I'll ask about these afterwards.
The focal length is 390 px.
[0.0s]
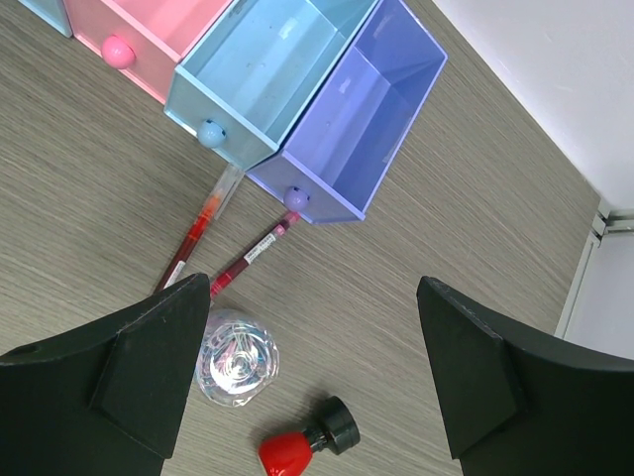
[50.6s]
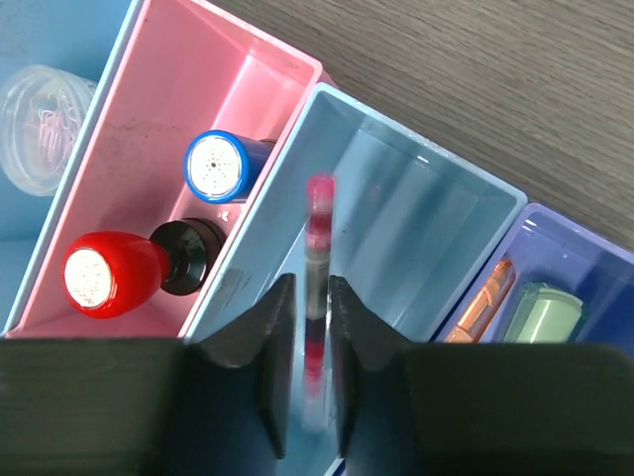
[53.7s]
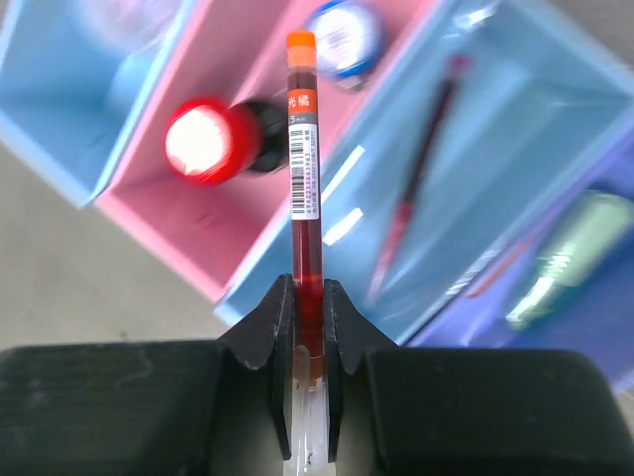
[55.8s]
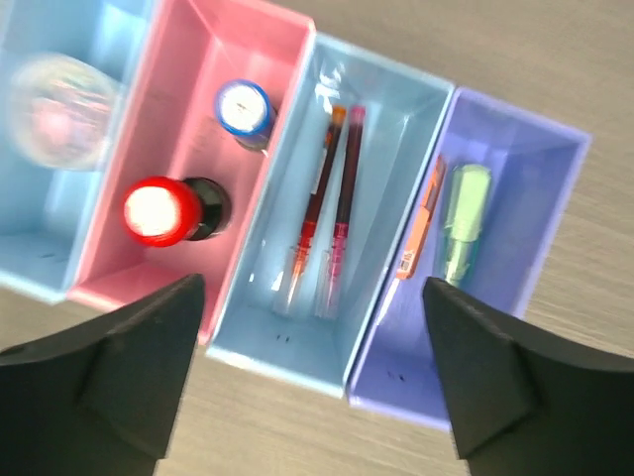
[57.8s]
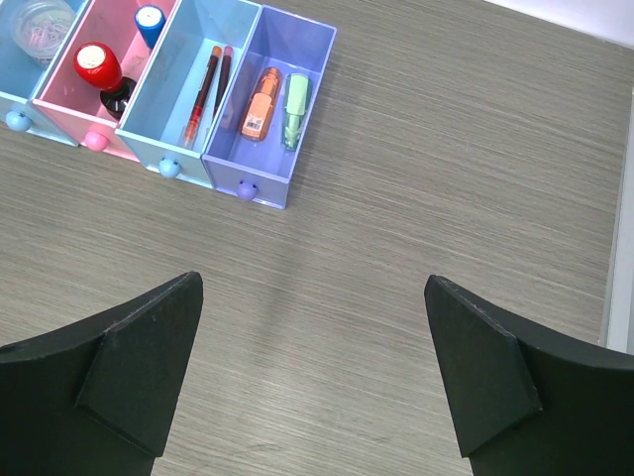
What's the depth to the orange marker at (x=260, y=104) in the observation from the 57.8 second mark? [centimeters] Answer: about 39.6 centimeters
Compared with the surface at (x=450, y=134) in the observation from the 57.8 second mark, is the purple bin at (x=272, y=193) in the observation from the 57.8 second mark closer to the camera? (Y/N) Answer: Y
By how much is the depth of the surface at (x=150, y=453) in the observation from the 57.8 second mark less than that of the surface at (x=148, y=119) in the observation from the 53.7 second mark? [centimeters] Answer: 5.6 centimeters
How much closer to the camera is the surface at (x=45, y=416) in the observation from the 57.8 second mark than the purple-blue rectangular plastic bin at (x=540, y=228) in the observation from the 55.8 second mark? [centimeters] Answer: 13.9 centimeters
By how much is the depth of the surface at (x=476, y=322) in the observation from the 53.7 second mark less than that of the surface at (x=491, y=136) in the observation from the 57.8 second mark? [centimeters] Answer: 20.3 centimeters
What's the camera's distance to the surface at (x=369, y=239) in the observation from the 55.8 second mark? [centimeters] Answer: about 25.9 centimeters
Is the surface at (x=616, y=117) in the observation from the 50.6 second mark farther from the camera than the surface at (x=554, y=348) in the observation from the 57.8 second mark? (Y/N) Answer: Y
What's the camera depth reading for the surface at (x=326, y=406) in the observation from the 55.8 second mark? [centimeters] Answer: about 27.9 centimeters
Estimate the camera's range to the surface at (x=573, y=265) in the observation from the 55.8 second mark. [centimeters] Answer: about 27.1 centimeters
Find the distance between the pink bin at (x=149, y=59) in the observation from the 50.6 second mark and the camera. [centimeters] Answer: about 15.2 centimeters
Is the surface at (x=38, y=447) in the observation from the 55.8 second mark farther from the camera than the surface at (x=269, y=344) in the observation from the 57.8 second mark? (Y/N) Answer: N
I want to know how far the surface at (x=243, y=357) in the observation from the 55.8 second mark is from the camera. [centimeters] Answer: about 19.8 centimeters
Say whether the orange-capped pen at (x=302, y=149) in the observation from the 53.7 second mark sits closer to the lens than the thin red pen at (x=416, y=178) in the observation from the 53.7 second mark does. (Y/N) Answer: Y
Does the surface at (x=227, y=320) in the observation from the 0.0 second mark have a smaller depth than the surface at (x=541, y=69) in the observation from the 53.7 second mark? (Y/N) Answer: N
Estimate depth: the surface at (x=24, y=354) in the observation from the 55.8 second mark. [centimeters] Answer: about 7.1 centimeters
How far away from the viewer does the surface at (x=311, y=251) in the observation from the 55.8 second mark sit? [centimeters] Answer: about 26.4 centimeters
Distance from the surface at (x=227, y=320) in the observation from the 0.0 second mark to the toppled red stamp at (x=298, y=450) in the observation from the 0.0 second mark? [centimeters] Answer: about 11.6 centimeters
